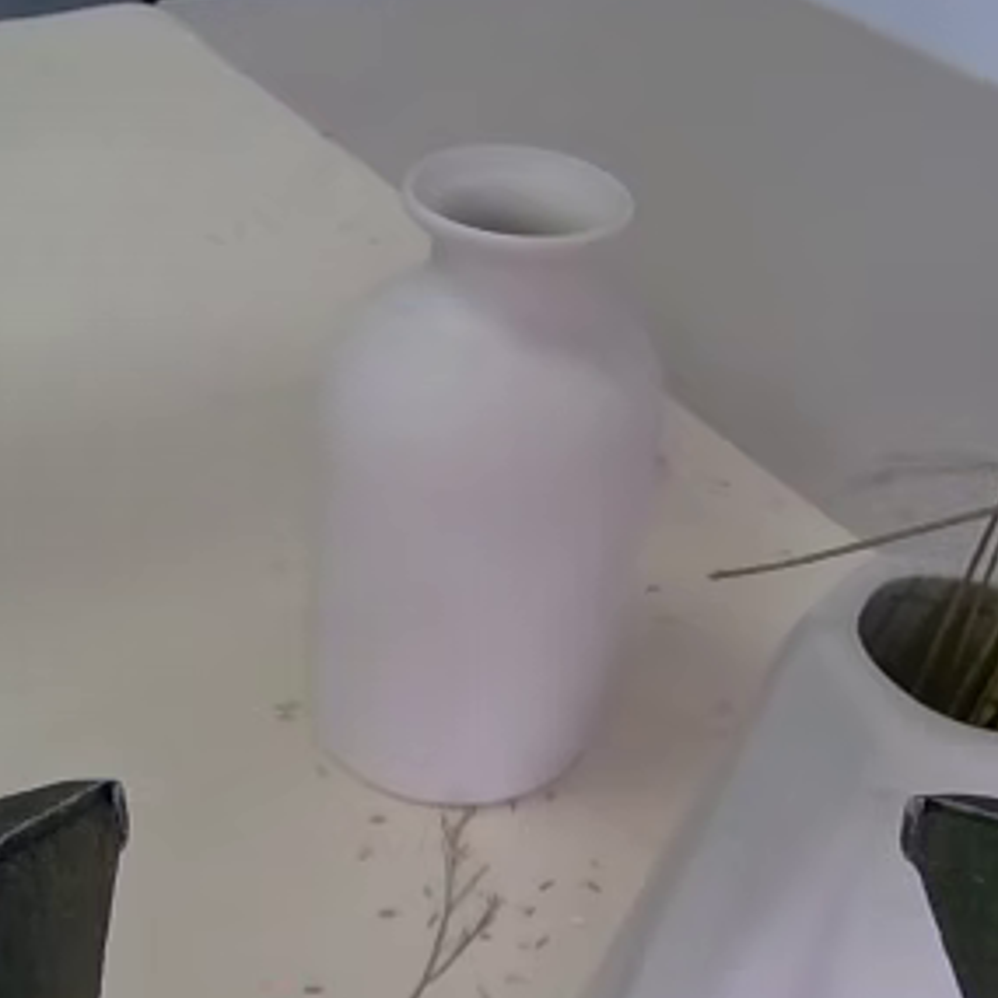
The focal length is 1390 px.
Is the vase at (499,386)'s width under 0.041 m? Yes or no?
no
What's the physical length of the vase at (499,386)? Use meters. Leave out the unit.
0.149
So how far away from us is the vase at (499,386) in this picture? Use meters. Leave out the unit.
0.271
